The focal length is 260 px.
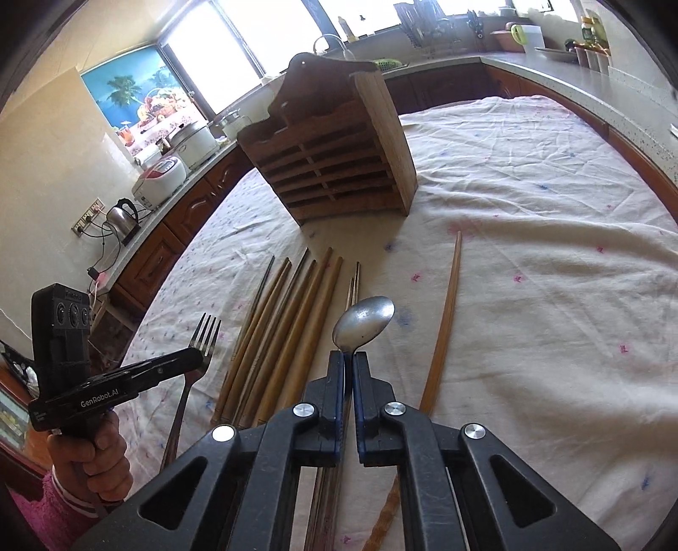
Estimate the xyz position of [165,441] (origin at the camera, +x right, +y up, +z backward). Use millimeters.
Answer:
(-179, -150, -183)

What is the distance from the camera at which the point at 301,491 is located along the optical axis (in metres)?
0.120

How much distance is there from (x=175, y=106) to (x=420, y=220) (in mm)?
2472

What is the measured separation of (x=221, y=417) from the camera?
6.93 inches

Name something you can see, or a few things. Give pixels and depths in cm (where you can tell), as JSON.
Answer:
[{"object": "metal fork", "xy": [206, 335], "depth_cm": 20.7}, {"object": "metal spoon", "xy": [365, 322], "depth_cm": 11.9}, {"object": "kettle", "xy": [123, 216]}]

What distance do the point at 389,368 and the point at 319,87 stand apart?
0.261 m

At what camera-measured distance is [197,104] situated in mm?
1645

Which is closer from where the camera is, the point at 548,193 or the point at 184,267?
the point at 548,193

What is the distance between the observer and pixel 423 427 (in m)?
0.070

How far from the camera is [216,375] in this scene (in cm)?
20.9

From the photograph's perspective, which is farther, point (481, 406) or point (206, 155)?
point (206, 155)

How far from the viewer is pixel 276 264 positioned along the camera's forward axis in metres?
0.276

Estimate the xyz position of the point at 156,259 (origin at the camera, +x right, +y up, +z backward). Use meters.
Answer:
(-0.826, 0.140, -0.924)

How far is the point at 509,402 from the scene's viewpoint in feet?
0.350

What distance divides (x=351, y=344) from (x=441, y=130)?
37.0 centimetres

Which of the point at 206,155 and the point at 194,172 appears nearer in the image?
the point at 194,172

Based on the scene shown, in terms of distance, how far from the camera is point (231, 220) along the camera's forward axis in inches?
17.44

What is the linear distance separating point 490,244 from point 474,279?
0.036 meters
